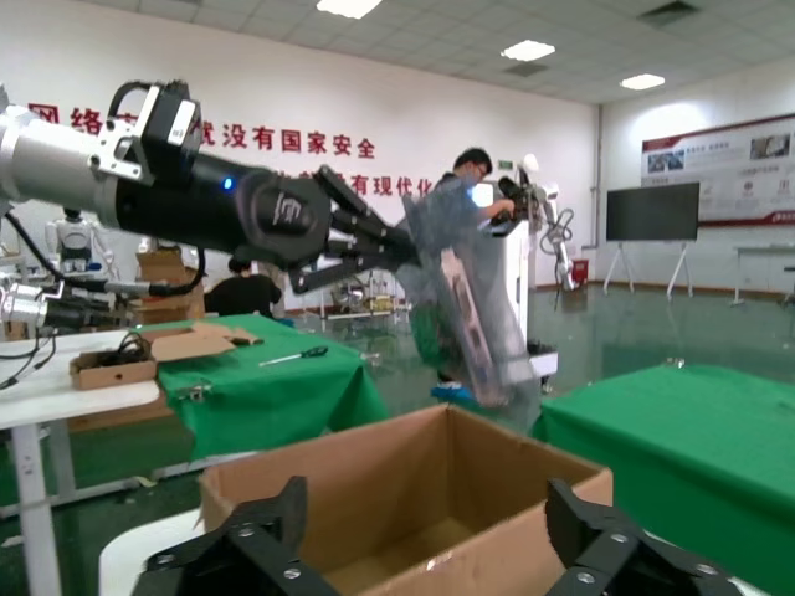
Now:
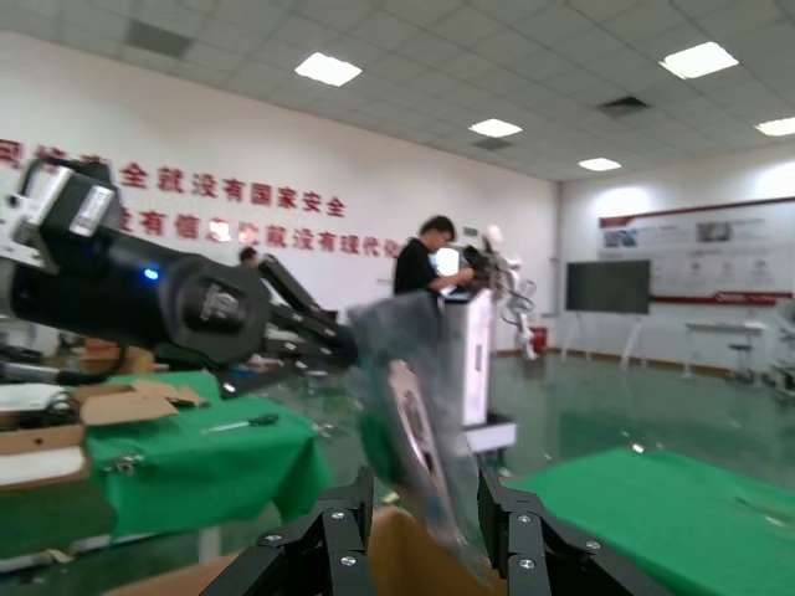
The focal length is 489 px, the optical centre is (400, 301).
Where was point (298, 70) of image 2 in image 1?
[318, 5]
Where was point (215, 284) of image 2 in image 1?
[282, 193]
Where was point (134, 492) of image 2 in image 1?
[206, 417]
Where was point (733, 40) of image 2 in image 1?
out of view
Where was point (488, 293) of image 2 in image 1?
[526, 224]
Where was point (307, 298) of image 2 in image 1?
[361, 204]
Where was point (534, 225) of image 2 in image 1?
[572, 153]
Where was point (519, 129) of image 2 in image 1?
[553, 50]
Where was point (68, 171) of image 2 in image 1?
[155, 89]
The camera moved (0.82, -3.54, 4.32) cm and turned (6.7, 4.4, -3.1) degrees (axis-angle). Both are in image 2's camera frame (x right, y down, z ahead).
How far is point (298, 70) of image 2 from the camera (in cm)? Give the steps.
Match in image 1: (318, 5)
Lens distortion: small
Corrected for the turn = (318, 5) rotated by (-6.7, -4.4, 3.1) degrees = (299, 70)
Disparity in x = 299 - 298 = 1 px, too small to triangulate
Estimated depth: about 553.7 cm
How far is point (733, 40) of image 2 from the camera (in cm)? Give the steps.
Match in image 1: out of view, so can't triangulate
Estimated depth: about 451.6 cm
